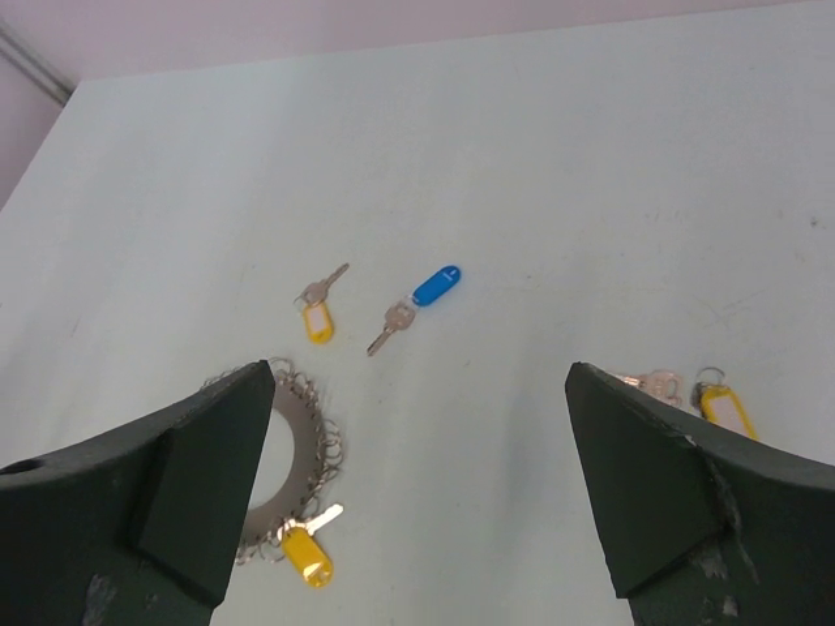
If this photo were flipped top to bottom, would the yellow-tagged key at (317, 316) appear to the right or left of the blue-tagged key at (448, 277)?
left

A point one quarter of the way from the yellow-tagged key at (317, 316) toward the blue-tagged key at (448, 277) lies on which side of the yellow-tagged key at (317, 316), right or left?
right

